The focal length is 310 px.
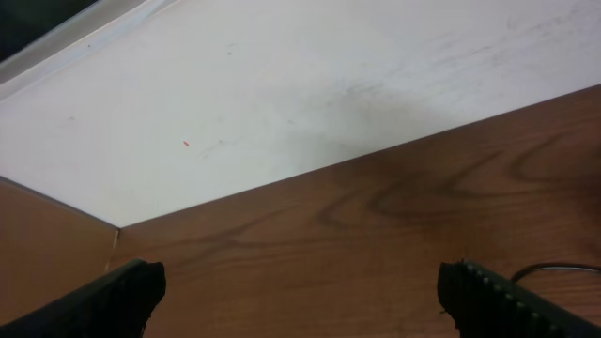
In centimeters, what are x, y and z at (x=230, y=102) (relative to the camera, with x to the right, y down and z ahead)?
(-10.4, -9.6, 43.9)

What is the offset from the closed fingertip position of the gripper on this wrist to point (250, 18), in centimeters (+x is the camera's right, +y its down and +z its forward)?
(-5.8, -20.4, 24.7)

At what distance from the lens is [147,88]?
0.413m

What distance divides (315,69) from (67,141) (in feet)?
1.364

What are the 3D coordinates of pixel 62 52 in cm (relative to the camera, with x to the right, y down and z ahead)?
(-30.4, -14.8, 38.1)

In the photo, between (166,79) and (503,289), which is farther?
(166,79)

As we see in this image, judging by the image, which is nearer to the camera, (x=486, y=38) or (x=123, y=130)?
(x=486, y=38)

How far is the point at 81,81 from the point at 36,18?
0.285 feet

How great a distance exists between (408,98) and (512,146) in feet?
0.558

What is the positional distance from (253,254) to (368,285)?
0.689 feet

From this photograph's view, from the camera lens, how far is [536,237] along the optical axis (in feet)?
1.230

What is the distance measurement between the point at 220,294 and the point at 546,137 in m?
0.562

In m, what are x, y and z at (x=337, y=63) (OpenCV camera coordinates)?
(0.045, -0.137, 0.395)

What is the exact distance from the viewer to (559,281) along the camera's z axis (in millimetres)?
344

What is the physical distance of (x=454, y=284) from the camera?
89 millimetres

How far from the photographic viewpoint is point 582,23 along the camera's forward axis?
36.6cm

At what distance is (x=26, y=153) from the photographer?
1.665ft

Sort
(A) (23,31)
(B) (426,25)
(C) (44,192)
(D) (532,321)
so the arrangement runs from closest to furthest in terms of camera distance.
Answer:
(D) (532,321) → (B) (426,25) → (A) (23,31) → (C) (44,192)

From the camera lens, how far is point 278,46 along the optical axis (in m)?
0.372

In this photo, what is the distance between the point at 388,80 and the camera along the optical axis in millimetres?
419

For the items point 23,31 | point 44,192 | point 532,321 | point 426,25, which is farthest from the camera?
point 44,192

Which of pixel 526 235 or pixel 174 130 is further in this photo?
pixel 174 130

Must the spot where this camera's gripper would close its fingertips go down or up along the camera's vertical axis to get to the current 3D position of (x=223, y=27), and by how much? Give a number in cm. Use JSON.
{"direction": "up", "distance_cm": 19.7}

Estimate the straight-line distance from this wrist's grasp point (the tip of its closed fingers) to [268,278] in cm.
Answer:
43.2

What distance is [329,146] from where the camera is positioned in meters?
0.528

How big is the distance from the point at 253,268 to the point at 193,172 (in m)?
0.208

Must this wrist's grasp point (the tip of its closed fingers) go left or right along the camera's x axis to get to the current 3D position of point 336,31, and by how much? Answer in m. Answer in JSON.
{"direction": "right", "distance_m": 0.041}
